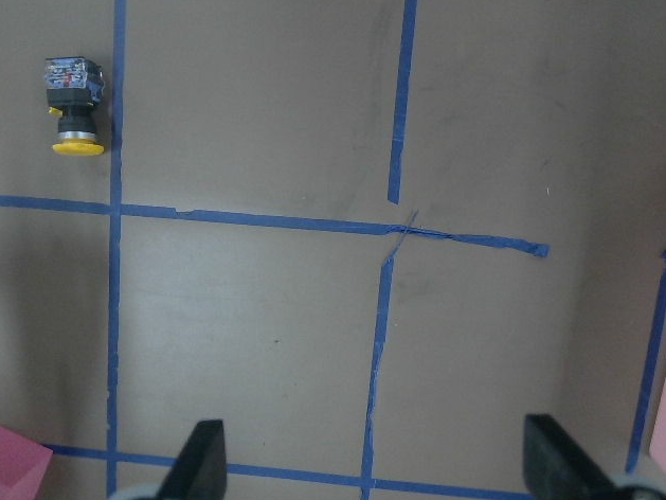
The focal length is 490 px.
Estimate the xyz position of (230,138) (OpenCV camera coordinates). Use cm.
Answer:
(-8.8, -9.6, 42.1)

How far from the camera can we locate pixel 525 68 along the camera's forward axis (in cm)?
39.8

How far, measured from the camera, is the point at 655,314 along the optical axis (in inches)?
16.48

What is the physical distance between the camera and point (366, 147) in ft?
1.362

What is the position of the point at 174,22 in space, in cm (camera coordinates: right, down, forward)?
(-13.3, -19.0, 41.1)

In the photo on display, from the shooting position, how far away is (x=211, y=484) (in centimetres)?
13.0

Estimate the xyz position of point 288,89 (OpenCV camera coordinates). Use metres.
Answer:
(-0.037, -0.135, 0.413)

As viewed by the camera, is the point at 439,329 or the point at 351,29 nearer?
the point at 351,29

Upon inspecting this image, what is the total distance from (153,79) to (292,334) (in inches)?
9.88

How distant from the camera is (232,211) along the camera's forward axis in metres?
0.430

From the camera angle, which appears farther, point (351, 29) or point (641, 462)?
point (641, 462)

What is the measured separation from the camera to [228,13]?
40.7cm

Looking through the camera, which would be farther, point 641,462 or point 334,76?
point 641,462

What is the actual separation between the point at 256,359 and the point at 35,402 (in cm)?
22.1

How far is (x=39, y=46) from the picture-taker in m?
0.422

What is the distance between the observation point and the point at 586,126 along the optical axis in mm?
402

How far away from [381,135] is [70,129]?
0.253m

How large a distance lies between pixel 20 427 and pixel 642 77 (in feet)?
2.089

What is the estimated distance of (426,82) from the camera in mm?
405

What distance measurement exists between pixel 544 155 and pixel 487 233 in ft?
0.259

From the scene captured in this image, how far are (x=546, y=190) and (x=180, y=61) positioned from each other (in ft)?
1.071
